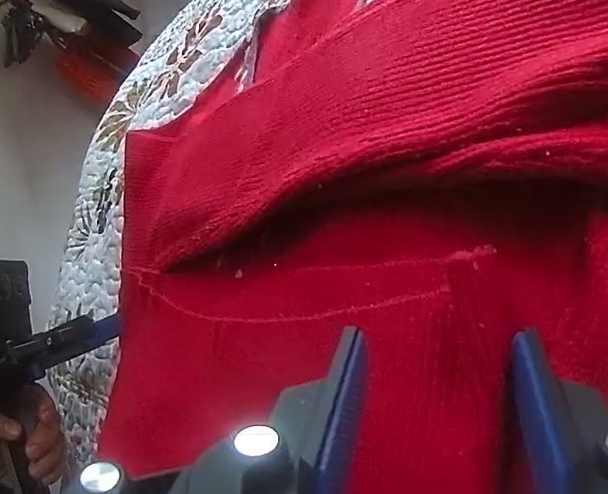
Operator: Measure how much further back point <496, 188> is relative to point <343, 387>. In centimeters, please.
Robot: 4.1 cm
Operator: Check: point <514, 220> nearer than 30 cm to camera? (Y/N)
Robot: Y
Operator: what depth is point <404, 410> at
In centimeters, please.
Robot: 13.6 cm
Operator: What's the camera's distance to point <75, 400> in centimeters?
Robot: 54.2 cm
